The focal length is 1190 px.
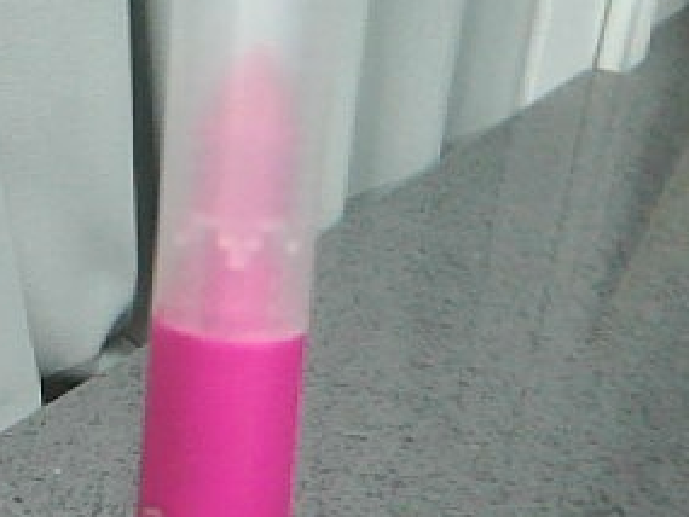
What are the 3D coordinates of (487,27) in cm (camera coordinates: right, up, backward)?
(9.2, 15.1, -80.6)

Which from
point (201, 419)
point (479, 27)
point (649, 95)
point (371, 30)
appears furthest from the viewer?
point (649, 95)

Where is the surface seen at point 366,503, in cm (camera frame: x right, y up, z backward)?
(0.9, -9.9, -48.0)

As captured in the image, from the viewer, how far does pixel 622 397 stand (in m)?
0.57

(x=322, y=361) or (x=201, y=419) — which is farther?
(x=322, y=361)

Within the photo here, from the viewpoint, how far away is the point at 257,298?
0.10m

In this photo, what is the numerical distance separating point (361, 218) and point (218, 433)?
0.60 metres

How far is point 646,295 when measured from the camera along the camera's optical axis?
0.66 metres

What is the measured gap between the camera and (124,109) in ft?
1.75

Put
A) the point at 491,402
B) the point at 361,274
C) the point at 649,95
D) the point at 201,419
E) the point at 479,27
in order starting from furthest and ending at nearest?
the point at 649,95
the point at 479,27
the point at 361,274
the point at 491,402
the point at 201,419

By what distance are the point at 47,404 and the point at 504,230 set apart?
31.1 cm

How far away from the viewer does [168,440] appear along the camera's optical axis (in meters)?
0.10

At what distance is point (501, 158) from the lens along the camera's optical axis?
2.624ft

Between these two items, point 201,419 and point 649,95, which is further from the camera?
point 649,95

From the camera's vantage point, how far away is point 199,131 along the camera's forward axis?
10.4cm

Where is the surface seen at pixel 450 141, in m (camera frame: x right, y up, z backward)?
(0.072, 0.080, -0.833)

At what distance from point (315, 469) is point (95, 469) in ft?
0.30

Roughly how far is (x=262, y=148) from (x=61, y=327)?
1.543ft

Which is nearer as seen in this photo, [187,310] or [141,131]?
[187,310]

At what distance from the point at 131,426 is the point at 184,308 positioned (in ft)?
1.35

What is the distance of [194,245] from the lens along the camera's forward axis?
0.10 m

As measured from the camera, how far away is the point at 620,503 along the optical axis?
0.50m

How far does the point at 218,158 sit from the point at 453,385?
0.47m
